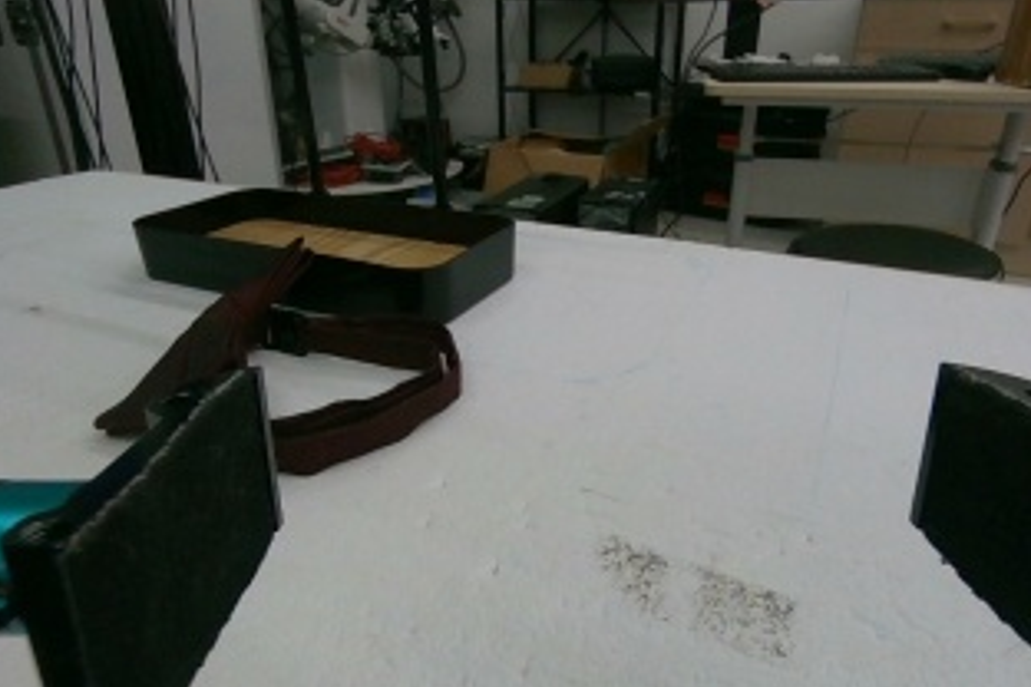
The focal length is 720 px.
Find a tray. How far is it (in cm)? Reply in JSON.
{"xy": [375, 265], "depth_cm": 32.1}
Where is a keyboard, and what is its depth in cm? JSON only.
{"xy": [735, 71], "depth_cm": 143.5}
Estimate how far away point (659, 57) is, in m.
2.86
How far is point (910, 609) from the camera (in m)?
0.17
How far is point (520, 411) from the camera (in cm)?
26.5
